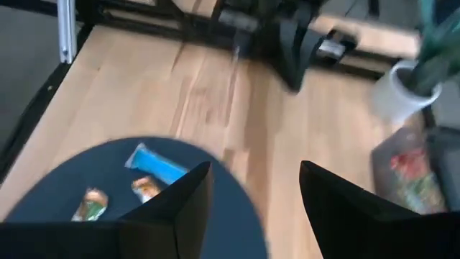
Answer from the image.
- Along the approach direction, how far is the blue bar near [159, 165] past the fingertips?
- 9.0 inches
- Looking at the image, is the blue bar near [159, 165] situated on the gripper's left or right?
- Left
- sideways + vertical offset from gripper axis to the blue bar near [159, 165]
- 5.0 inches left / 5.0 inches down
